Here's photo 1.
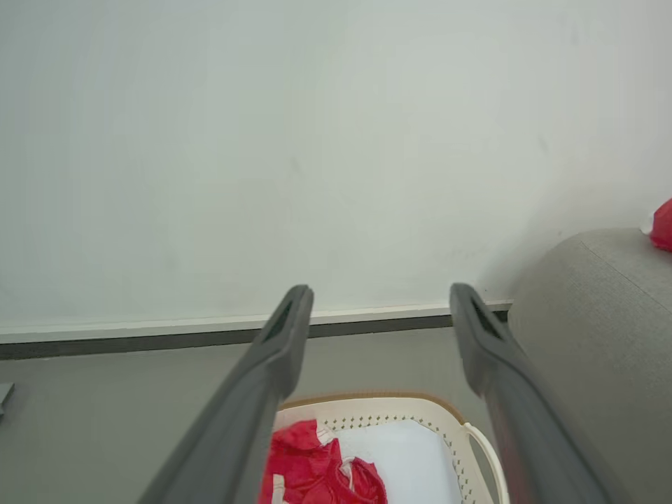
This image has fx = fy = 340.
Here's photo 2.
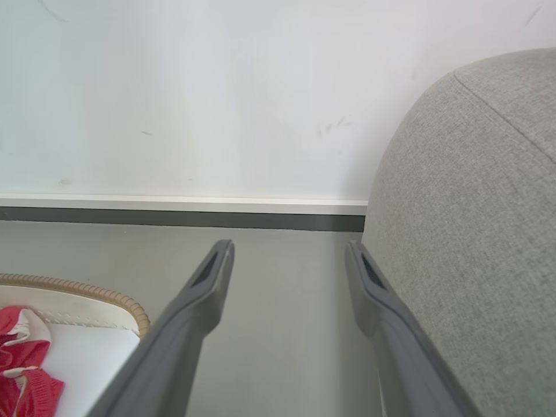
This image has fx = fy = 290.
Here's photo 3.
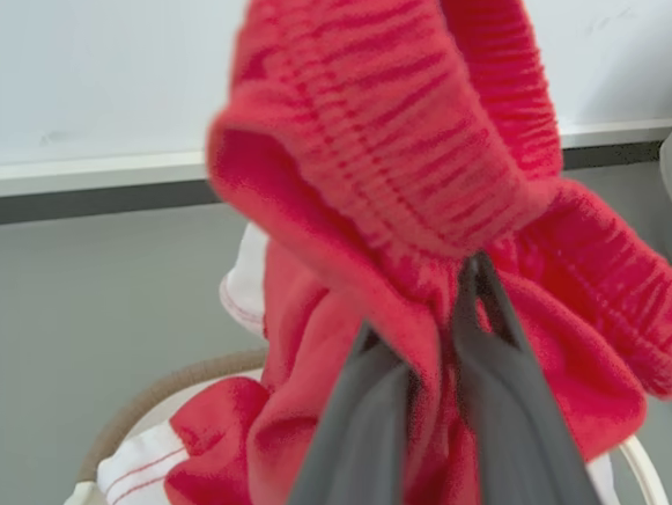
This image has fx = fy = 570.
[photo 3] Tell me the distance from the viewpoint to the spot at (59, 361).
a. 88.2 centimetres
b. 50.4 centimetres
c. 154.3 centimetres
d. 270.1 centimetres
b.
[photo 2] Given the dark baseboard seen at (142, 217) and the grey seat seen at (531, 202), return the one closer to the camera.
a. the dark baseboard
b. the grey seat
b.
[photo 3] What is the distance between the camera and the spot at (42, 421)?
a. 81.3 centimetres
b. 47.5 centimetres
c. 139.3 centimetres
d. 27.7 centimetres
b.
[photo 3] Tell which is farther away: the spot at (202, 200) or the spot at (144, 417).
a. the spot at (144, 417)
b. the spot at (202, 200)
b.
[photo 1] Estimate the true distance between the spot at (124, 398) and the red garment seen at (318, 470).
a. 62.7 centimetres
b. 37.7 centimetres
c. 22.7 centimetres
b.
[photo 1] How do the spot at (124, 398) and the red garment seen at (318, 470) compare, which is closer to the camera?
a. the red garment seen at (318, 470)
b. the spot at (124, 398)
a.
